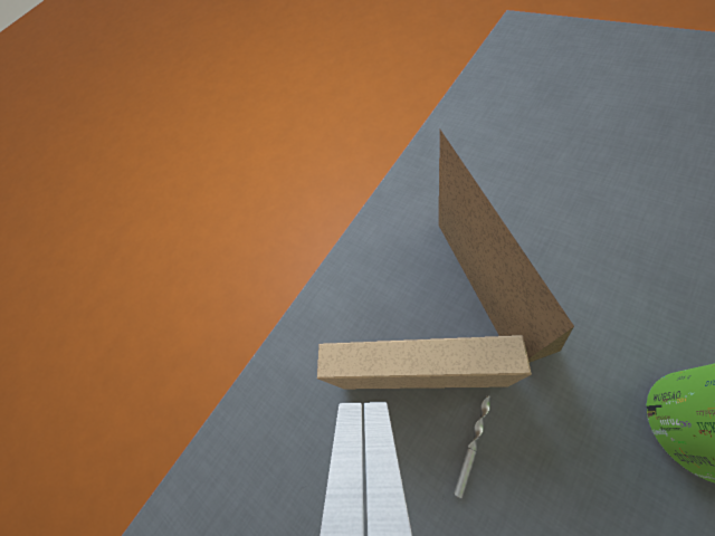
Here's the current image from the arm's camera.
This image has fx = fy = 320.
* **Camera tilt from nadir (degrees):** 29 deg
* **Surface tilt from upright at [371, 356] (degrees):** 90 deg
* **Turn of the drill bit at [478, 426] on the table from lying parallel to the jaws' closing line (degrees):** 63 deg
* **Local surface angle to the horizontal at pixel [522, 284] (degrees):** 90 deg
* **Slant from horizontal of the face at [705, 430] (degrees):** 90 deg
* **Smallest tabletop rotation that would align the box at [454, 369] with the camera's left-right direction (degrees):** 0 deg
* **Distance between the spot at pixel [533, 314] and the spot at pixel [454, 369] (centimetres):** 4 cm
